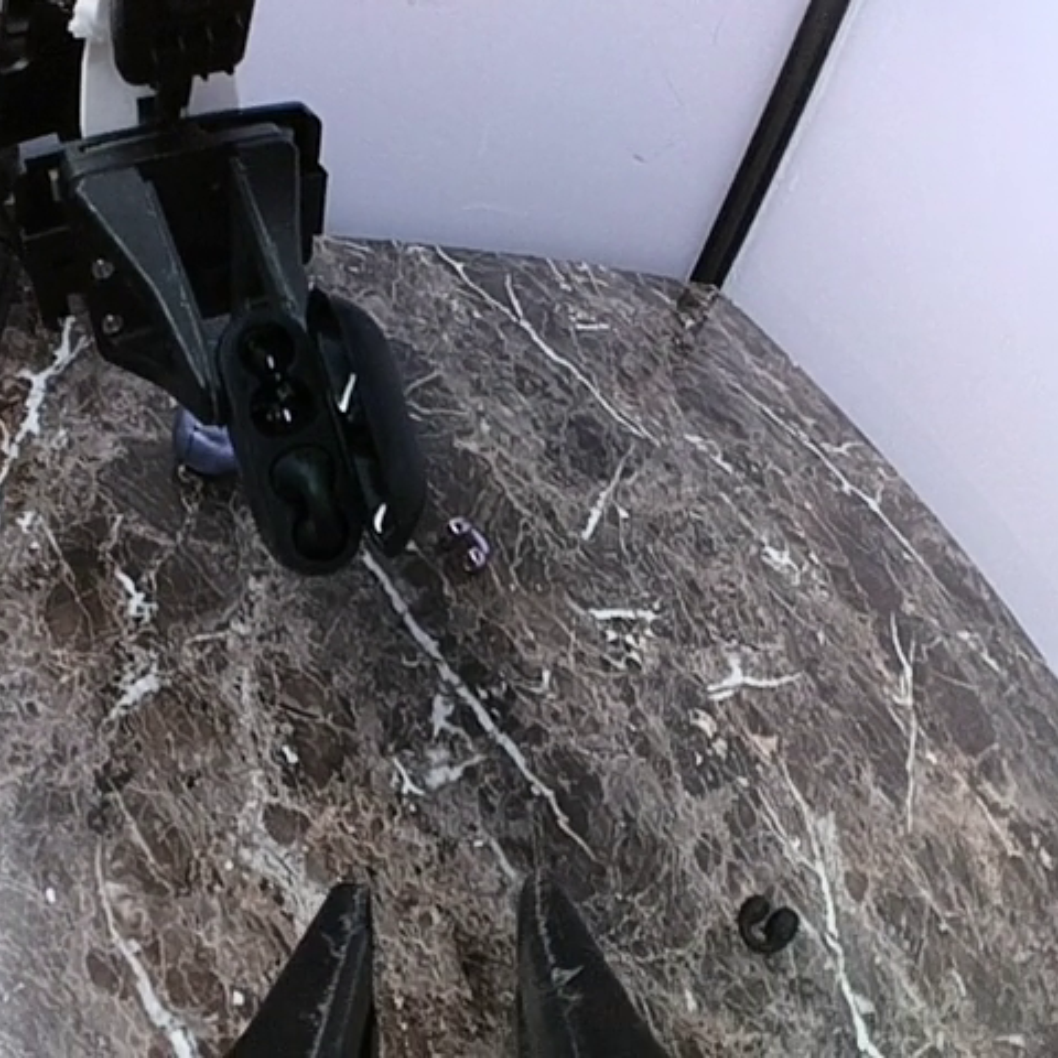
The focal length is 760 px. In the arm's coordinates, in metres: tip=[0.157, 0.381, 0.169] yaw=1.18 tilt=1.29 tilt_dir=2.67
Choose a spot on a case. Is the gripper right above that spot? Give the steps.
Case: at (314, 448)
Spot straight below the gripper: (307, 1054)
Gap right in the image ≈ -0.028 m
Gap up in the image ≈ 0.110 m
Image right, in the arm's axes = (cos(yaw), sin(yaw)) = (cos(1.18), sin(1.18)) = (0.381, 0.925)
Image up, in the arm's axes = (-sin(yaw), cos(yaw)) = (-0.925, 0.381)
Move = gap right × image right + gap up × image up = -0.028 × (0.381, 0.925) + 0.110 × (-0.925, 0.381) = (-0.112, 0.016) m
Goal = tip + move = (0.157, 0.381) + (-0.112, 0.016) = (0.045, 0.397) m
Distance to move = √((-0.112)² + 0.016²) = 0.113 m
Lined up (within 0.02 m)? 0.113 ≥ 0.02, so no
